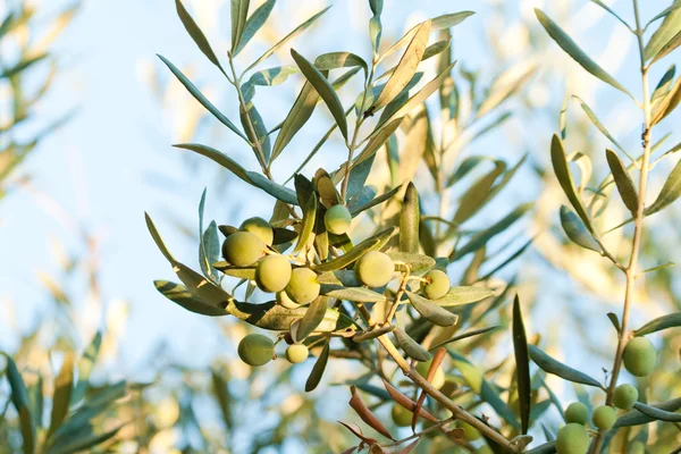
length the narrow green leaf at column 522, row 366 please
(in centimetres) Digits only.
5.8

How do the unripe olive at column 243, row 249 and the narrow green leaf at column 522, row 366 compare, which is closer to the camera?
unripe olive

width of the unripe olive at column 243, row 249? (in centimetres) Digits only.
1.5

